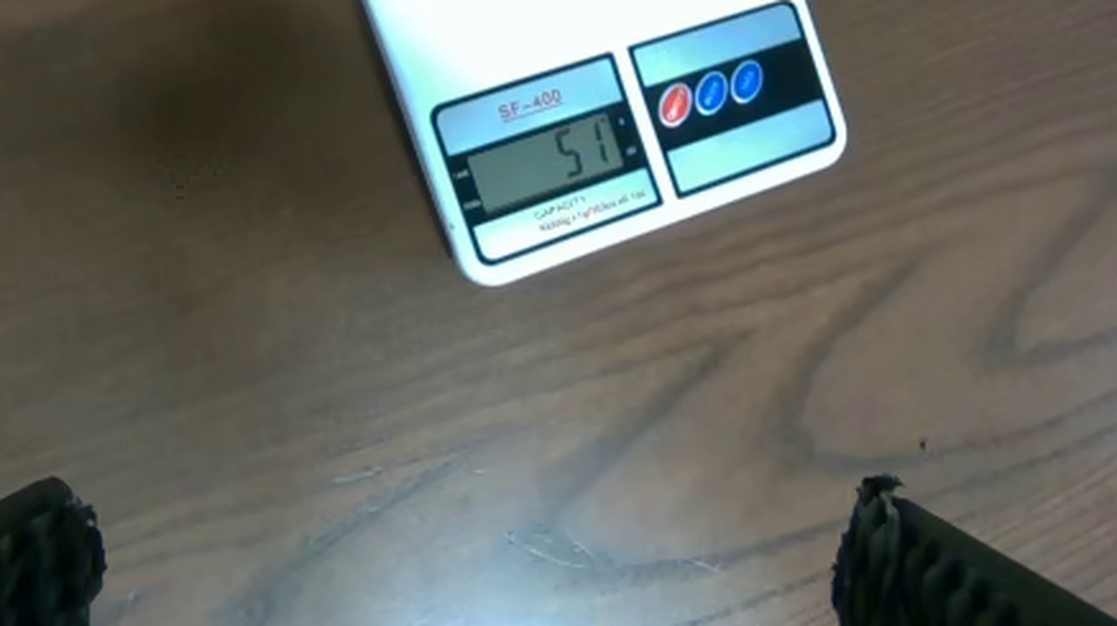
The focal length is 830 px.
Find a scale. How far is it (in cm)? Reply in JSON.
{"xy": [607, 65], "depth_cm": 28.3}
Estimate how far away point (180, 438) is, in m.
0.263
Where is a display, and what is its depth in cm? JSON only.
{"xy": [566, 157], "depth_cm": 27.9}
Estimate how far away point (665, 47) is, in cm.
28.7
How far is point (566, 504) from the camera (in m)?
0.279
